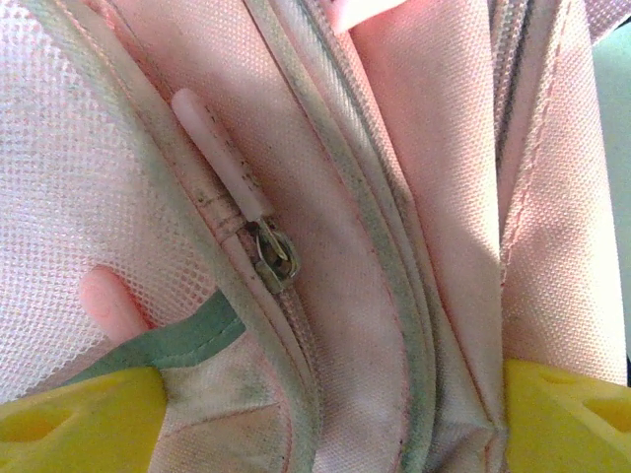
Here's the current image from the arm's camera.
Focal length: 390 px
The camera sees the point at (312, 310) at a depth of 0.094m.
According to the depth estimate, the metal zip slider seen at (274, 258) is 0.086m from the camera.
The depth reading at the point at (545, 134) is 0.080m.
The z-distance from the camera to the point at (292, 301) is 0.090m.
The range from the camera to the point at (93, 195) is 0.078m.
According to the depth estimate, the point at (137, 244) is 0.081m from the camera.
